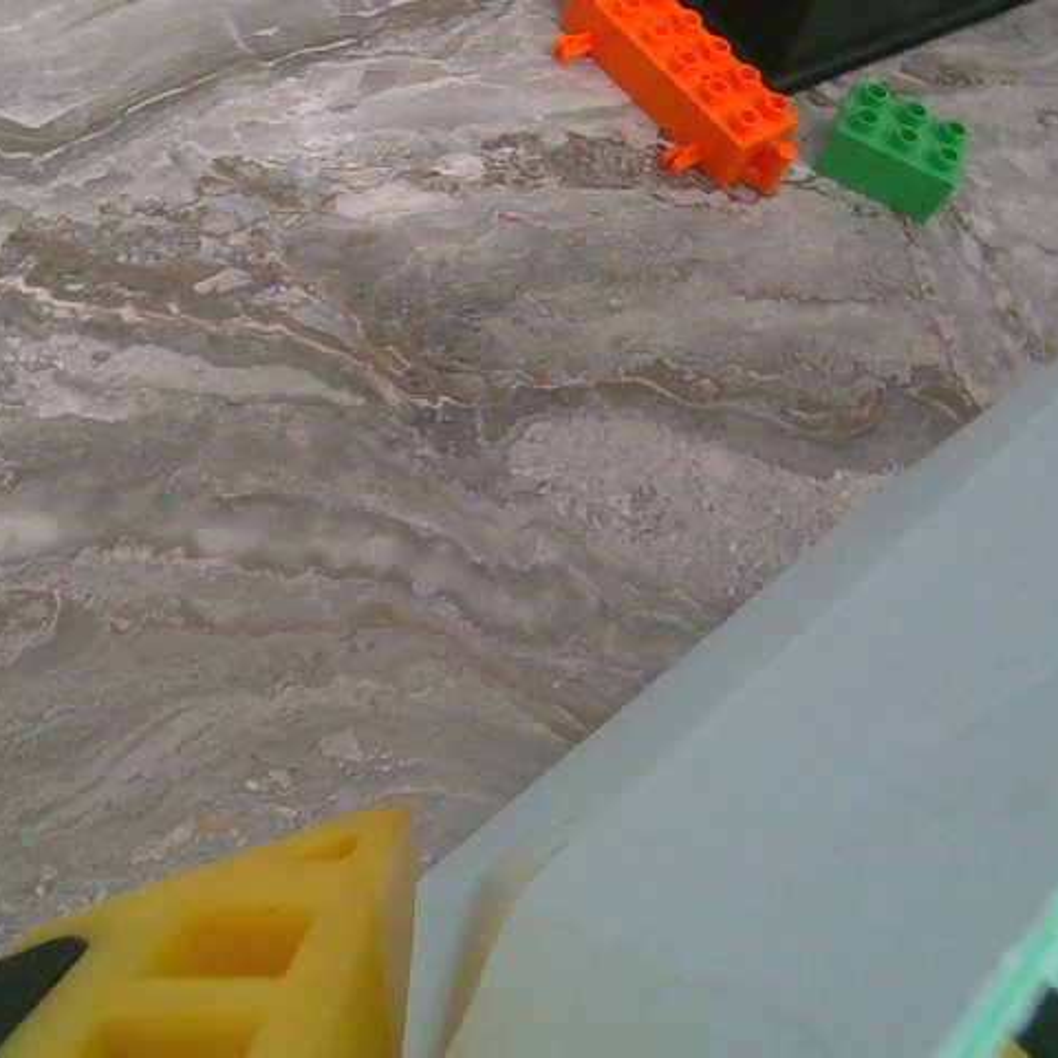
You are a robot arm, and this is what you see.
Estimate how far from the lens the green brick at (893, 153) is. about 31.1 centimeters
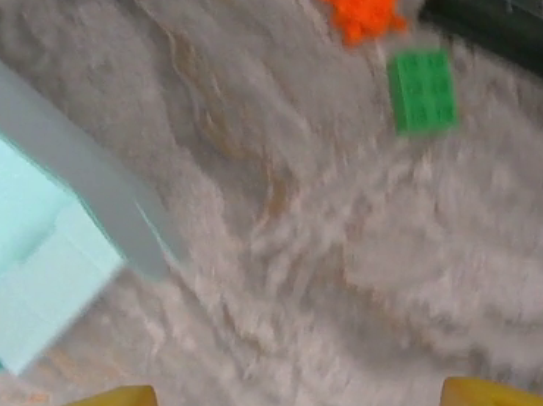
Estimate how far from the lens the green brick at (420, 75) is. about 33.8 centimeters
